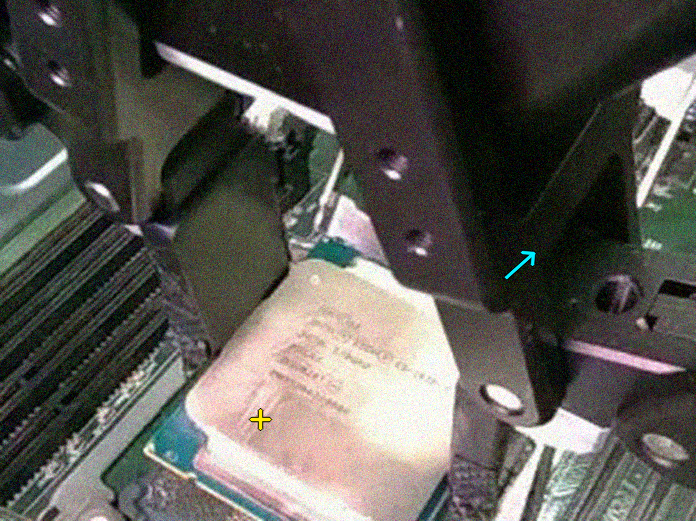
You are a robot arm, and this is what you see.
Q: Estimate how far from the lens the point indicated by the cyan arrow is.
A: 3.6 inches
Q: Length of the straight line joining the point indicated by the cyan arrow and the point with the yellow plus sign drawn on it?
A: 2.6 inches
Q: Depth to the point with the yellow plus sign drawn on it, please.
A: 5.6 inches
